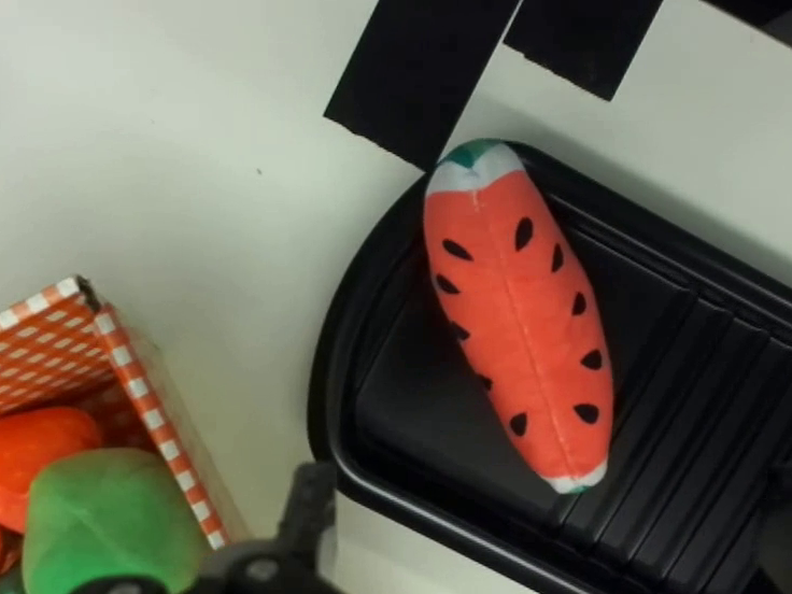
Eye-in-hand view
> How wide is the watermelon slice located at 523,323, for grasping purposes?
5.3 centimeters.
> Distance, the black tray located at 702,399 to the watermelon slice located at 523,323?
10.3 centimeters.
